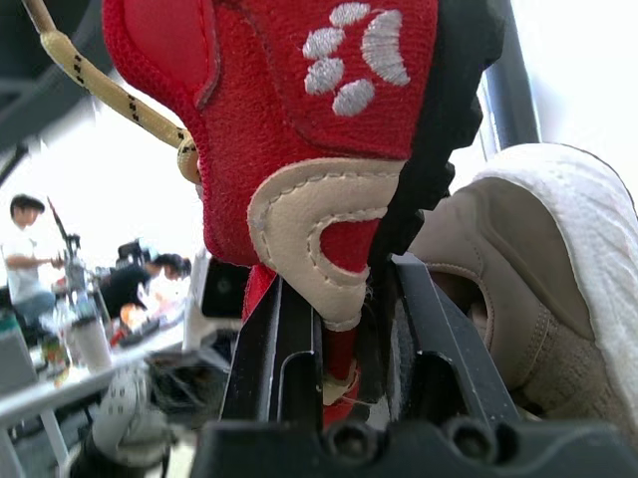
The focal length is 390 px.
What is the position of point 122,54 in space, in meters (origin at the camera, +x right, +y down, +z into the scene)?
(-0.033, -0.031, 0.065)

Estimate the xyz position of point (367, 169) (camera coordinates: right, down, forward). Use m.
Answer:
(0.007, -0.011, 0.061)

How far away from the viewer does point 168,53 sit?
6.3 cm

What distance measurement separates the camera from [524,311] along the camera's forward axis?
176 mm

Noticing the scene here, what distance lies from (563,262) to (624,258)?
31mm

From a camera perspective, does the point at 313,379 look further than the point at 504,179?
No

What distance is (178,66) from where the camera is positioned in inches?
2.46

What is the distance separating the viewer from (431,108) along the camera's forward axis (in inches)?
2.41

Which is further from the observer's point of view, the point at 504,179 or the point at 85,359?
the point at 85,359

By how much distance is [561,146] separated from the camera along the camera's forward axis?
0.656 feet

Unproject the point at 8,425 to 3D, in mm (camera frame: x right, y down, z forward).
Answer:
(-732, 439, 902)

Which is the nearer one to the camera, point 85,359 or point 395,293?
point 395,293

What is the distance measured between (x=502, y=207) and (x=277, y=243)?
15.8 cm

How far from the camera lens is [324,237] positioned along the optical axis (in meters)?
0.07

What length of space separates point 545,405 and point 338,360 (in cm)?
15.7

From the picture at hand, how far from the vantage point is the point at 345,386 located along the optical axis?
0.271 feet

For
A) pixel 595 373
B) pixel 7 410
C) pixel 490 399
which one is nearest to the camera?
pixel 490 399

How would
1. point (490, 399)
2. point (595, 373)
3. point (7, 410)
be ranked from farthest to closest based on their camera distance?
point (7, 410)
point (595, 373)
point (490, 399)

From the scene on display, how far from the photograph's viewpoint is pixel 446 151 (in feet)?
0.21

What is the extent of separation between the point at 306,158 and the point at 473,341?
0.04 m

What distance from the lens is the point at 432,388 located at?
0.06 m

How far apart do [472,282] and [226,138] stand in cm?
17.4
